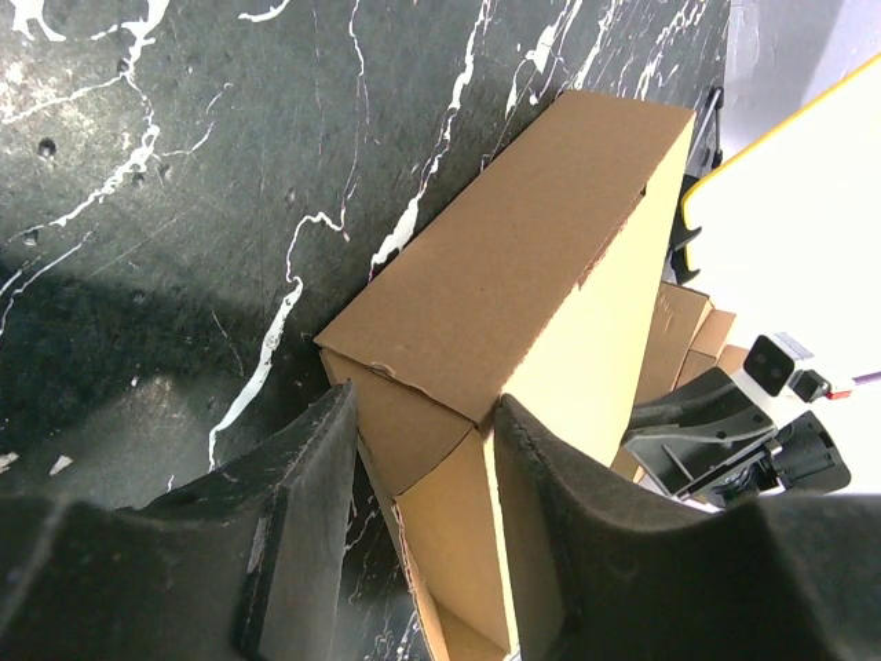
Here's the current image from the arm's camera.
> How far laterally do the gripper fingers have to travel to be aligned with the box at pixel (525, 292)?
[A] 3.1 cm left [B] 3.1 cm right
B
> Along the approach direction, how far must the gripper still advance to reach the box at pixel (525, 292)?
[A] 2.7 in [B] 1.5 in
B
